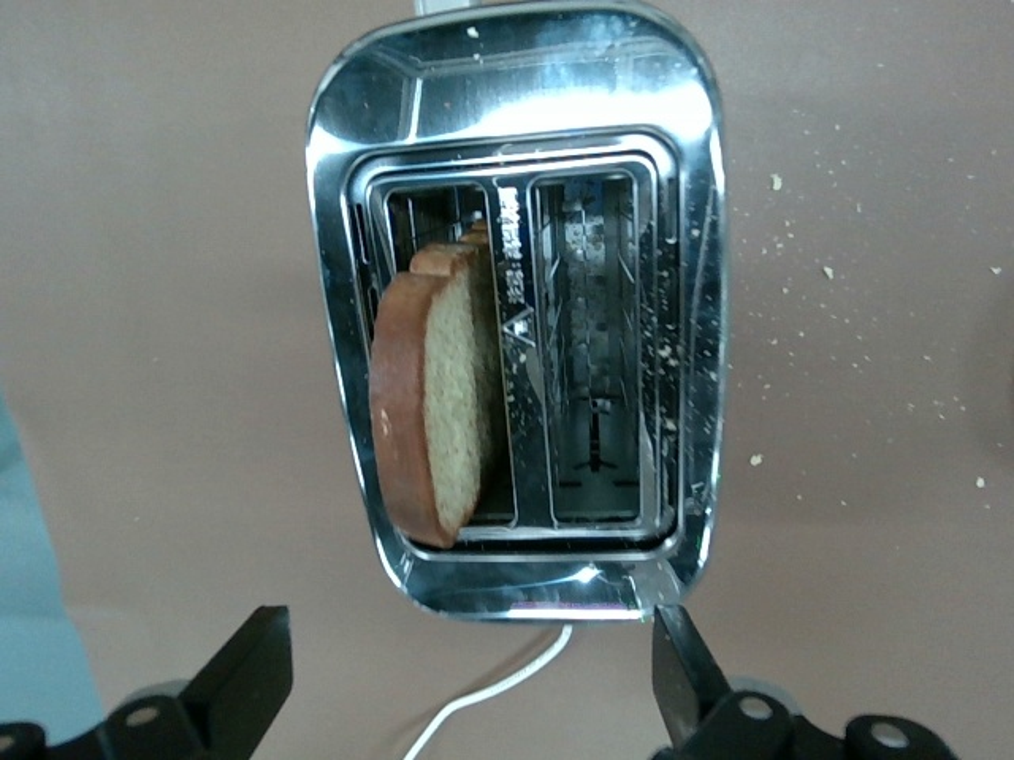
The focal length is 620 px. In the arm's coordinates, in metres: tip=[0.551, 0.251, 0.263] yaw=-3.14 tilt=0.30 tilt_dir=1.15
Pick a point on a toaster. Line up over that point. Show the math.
Toaster: at (555, 122)
Going straight down, the gripper lands at: (514, 461)
Error right in the picture ≈ 0.015 m
Error up in the picture ≈ 0.126 m
Picture right, in the arm's axes = (cos(yaw), sin(yaw)) = (cos(-3.14), sin(-3.14)) = (-1.000, -0.002)
Picture up, in the arm's axes = (-sin(yaw), cos(yaw)) = (0.002, -1.000)
Move = error right × picture right + error up × picture up = 0.015 × (-1.000, -0.002) + 0.126 × (0.002, -1.000) = (-0.015, -0.126) m
Target = tip + move = (0.551, 0.251) + (-0.015, -0.126) = (0.536, 0.125) m
Distance to move = √((-0.015)² + (-0.126)²) = 0.127 m
Lined up before the move (within 0.02 m)? 0.127 ≥ 0.02, so no
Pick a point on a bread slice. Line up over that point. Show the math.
Bread slice: at (434, 363)
Going straight down, the gripper lands at: (514, 461)
Error right in the picture ≈ -0.021 m
Error up in the picture ≈ 0.054 m
Picture right, in the arm's axes = (cos(yaw), sin(yaw)) = (cos(-3.14), sin(-3.14)) = (-1.000, -0.002)
Picture up, in the arm's axes = (-sin(yaw), cos(yaw)) = (0.002, -1.000)
Move = error right × picture right + error up × picture up = -0.021 × (-1.000, -0.002) + 0.054 × (0.002, -1.000) = (0.021, -0.054) m
Target = tip + move = (0.551, 0.251) + (0.021, -0.054) = (0.572, 0.197) m
Distance to move = √(0.021² + (-0.054)²) = 0.058 m
Lined up before the move (within 0.02 m)? 0.058 ≥ 0.02, so no
